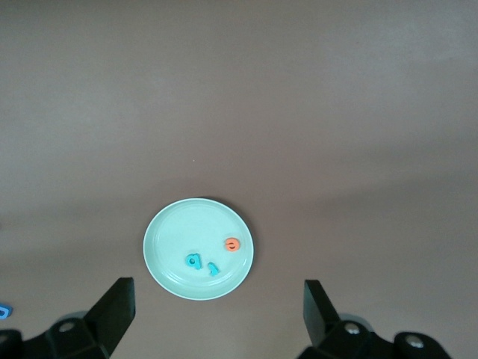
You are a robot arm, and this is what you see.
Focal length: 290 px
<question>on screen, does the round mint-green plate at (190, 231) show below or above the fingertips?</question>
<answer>above</answer>
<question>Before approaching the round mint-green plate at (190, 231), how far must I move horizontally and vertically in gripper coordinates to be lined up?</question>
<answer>left 0.079 m and down 0.076 m</answer>
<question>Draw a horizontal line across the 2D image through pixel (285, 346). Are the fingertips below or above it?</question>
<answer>above</answer>
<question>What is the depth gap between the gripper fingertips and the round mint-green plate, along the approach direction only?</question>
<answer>0.362 m</answer>
